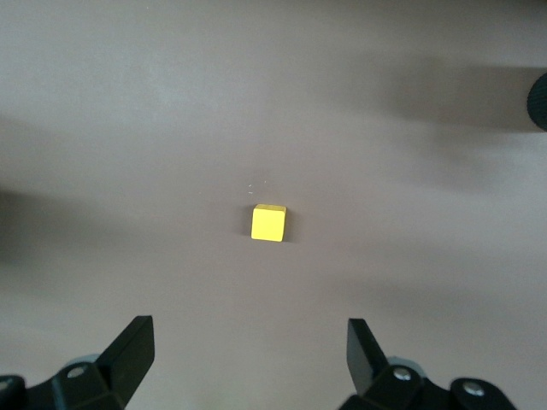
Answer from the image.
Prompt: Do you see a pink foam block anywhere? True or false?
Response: False.

Prompt: Point to the yellow block, then give the depth in centimetres.
Response: (268, 223), 51.9 centimetres

